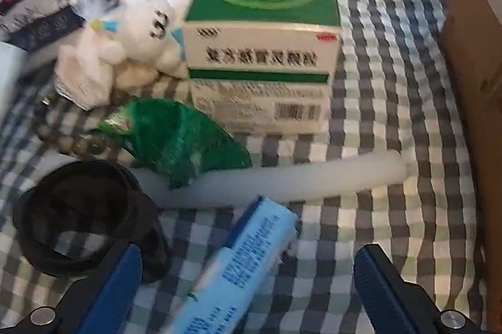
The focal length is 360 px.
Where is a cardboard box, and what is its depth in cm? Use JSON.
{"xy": [263, 25], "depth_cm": 15.5}
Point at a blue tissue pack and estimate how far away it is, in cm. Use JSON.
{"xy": [209, 314], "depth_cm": 11.0}
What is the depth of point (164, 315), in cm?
15.3
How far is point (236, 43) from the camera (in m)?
0.162
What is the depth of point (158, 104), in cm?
17.2
